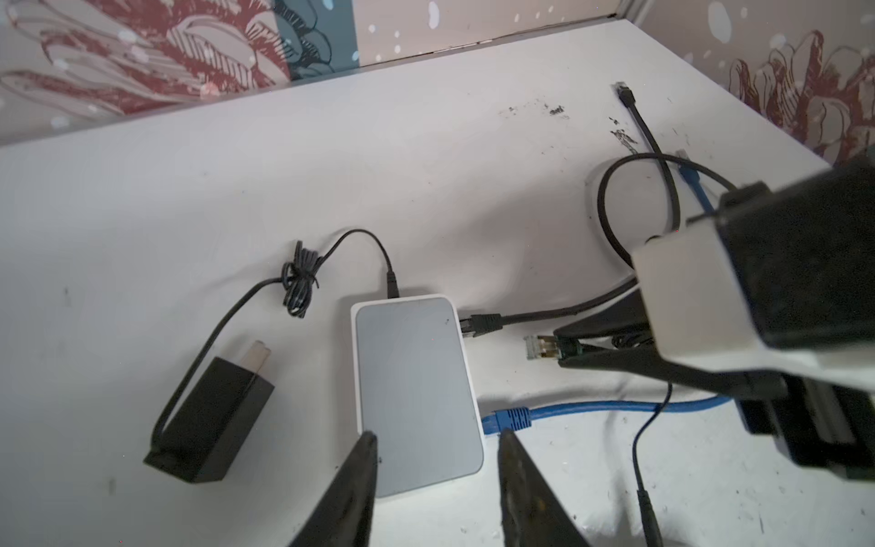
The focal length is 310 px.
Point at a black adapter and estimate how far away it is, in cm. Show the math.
Pixel: (202, 439)
Edge pixels: (189, 393), (248, 432)
Size in the image = √((248 - 189)² + (432 - 393)²) = 71 px
Real size ≈ 3.6 cm
Depth = focal length · real size / size in the image = 310 · 3.6 / 71 = 15.7 cm
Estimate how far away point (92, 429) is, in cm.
16.6
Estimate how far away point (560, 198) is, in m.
0.31
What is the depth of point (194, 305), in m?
0.20
